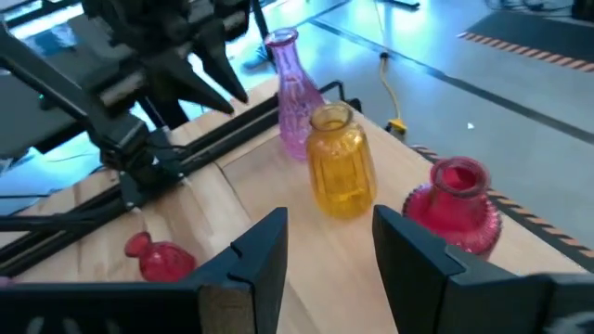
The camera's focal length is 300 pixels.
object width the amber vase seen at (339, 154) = 5.5 cm.
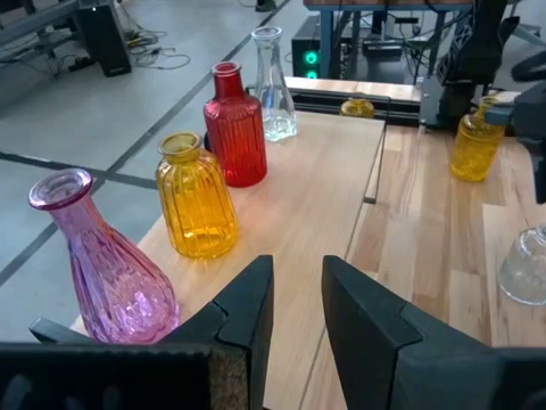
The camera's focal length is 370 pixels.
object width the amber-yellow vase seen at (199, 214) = 5.5 cm.
